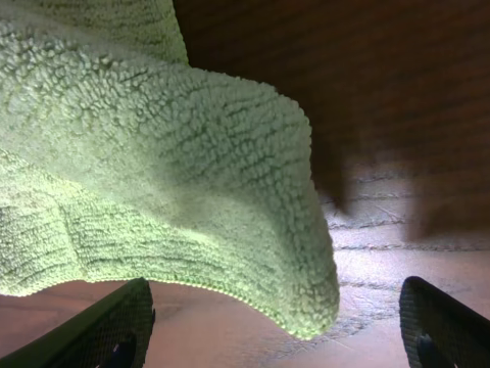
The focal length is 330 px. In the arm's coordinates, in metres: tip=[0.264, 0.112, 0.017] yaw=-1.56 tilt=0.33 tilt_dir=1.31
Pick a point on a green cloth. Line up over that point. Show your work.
Green cloth: at (130, 170)
Spot straight below the gripper: (272, 300)
Offset right in the image ≈ -0.038 m
Offset up in the image ≈ 0.037 m
Image right, in the arm's axes = (cos(yaw), sin(yaw)) = (cos(-1.56), sin(-1.56)) = (0.011, -1.000)
Image up, in the arm's axes = (-sin(yaw), cos(yaw)) = (1.000, 0.011)
Move = offset right * image right + offset up * image up = -0.038 * (0.011, -1.000) + 0.037 * (1.000, 0.011) = (0.037, 0.038) m
Target = tip + move = (0.264, 0.112) + (0.037, 0.038) = (0.301, 0.150) m
Length of the move = sqrt(0.037^2 + 0.038^2) = 0.053 m
Lined up to begin with (within 0.02 m)? 0.053 >= 0.02, so no
